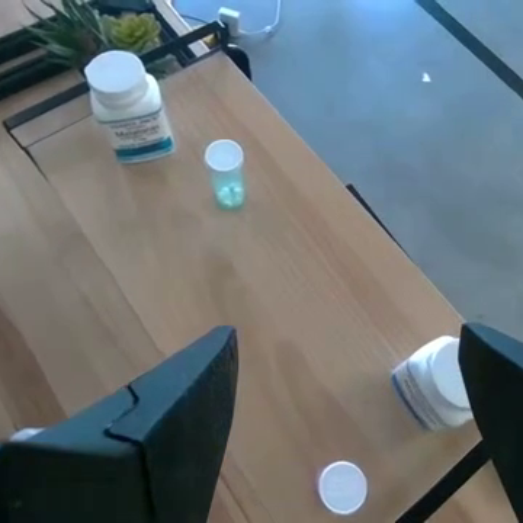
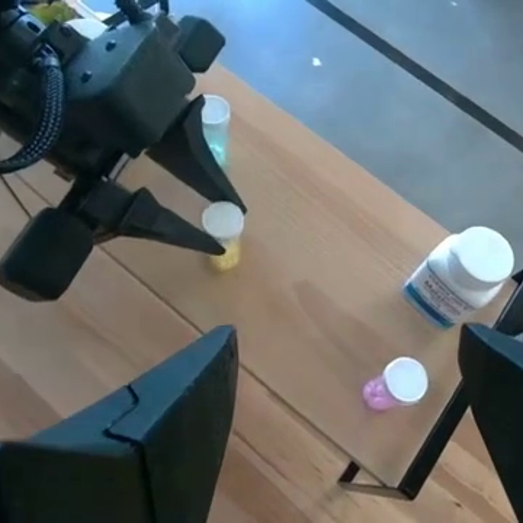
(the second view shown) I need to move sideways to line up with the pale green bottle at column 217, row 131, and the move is 3.1 inches left.
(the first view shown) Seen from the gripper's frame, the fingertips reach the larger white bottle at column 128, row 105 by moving 5.5 inches left, 1.7 inches up and 10.0 inches forward.
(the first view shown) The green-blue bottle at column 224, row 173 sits 13.0 inches from the camera.
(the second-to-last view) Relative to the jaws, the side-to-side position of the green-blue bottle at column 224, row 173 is 2.8 inches left.
